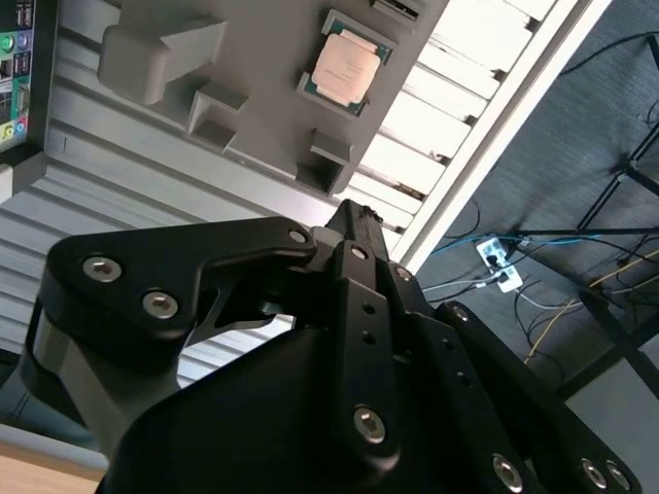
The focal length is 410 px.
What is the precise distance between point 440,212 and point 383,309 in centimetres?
31.1

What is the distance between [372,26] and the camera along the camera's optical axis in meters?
0.301

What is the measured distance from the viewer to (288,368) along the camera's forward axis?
7.6 cm

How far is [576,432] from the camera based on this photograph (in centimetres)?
8.8

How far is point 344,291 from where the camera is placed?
3.68 inches

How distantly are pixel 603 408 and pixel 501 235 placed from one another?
0.868 meters

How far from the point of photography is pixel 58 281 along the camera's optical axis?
6.6 centimetres

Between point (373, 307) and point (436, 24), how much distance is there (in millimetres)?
281

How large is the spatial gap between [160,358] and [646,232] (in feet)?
4.680

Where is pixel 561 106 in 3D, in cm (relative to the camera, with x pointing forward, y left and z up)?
(111.1, -64.3, 38.1)

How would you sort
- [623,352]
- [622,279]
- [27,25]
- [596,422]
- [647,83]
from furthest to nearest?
[596,422], [622,279], [623,352], [647,83], [27,25]

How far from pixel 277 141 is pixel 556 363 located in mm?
1706

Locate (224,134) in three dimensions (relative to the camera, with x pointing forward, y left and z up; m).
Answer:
(0.335, 0.085, 0.091)

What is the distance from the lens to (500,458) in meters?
0.068

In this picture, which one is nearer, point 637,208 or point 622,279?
point 637,208

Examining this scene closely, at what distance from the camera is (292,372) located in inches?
2.97

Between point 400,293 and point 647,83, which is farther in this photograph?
point 647,83

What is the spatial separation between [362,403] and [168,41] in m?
0.217

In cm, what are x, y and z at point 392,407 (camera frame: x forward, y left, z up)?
(6.8, -1.1, -2.7)

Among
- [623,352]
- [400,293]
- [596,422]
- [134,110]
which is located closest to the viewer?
[400,293]

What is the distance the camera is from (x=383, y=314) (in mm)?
92

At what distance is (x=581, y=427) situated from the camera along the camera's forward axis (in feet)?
0.297

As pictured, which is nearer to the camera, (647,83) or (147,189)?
(147,189)
